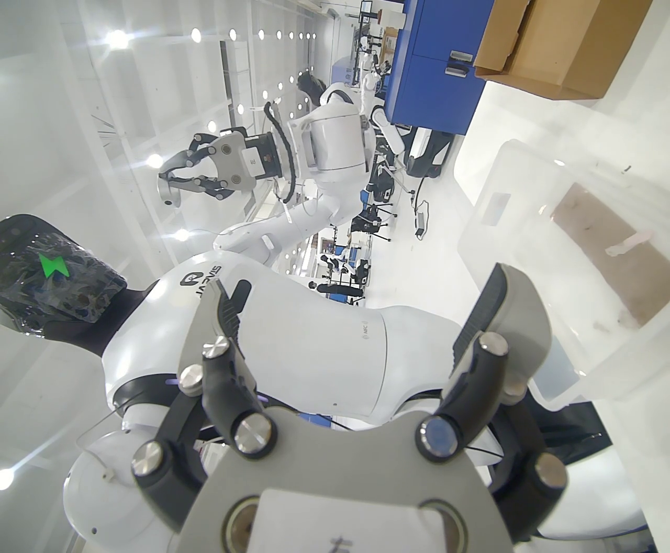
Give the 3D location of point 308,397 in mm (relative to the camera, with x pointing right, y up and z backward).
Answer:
(-62, -220, -411)

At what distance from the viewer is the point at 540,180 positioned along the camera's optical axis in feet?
1.324

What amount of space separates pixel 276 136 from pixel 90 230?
3.715 metres

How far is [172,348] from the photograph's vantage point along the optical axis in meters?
0.333

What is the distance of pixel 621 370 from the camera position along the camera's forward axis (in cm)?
25.4

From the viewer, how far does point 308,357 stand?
41.7 centimetres

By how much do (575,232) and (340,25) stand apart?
759.3 centimetres

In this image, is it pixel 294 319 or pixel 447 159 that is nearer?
pixel 294 319

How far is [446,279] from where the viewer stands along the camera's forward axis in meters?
2.001

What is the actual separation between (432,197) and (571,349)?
2346 millimetres

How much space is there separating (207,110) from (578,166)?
206.00 inches

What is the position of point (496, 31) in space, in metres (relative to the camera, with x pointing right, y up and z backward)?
(0.304, 0.475, -0.479)

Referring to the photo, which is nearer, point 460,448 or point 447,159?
point 460,448

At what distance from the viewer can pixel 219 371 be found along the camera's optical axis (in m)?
0.074

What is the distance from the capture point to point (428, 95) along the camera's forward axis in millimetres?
1166

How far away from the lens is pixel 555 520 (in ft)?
1.935

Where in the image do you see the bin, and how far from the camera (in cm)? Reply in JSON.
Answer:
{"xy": [488, 203], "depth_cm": 42.6}

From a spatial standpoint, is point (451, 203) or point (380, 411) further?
point (451, 203)
